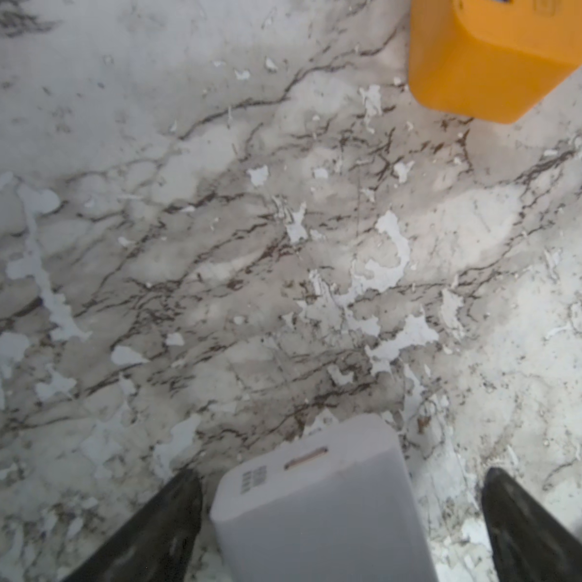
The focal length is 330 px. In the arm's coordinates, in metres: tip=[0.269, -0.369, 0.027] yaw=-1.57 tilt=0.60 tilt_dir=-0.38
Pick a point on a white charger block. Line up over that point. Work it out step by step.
White charger block: pixel (319, 509)
Spot straight below the gripper: (336, 481)
Offset right in the picture ≈ -0.008 m
Offset up in the picture ≈ 0.001 m
Picture right, in the arm's axes = (cos(yaw), sin(yaw)) = (cos(-1.57), sin(-1.57)) = (0.001, -1.000)
Picture up, in the arm's axes = (-sin(yaw), cos(yaw)) = (1.000, 0.001)
Move = offset right × picture right + offset up × picture up = -0.008 × (0.001, -1.000) + 0.001 × (1.000, 0.001) = (0.001, 0.008) m
Target = tip + move = (0.269, -0.369) + (0.001, 0.008) = (0.270, -0.361) m
Distance to move = √(0.001² + 0.008²) = 0.008 m
Lined up to begin with (within 0.02 m)? 0.008 < 0.02, so yes
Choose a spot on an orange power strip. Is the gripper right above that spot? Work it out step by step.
Orange power strip: pixel (500, 55)
Spot straight below the gripper: (336, 481)
Offset right in the picture ≈ 0.043 m
Offset up in the picture ≈ 0.115 m
Picture right, in the arm's axes = (cos(yaw), sin(yaw)) = (cos(-1.57), sin(-1.57)) = (0.001, -1.000)
Picture up, in the arm's axes = (-sin(yaw), cos(yaw)) = (1.000, 0.001)
Move = offset right × picture right + offset up × picture up = 0.043 × (0.001, -1.000) + 0.115 × (1.000, 0.001) = (0.115, -0.043) m
Target = tip + move = (0.269, -0.369) + (0.115, -0.043) = (0.384, -0.412) m
Distance to move = √(0.115² + (-0.043)²) = 0.123 m
Lined up (within 0.02 m)? 0.123 ≥ 0.02, so no
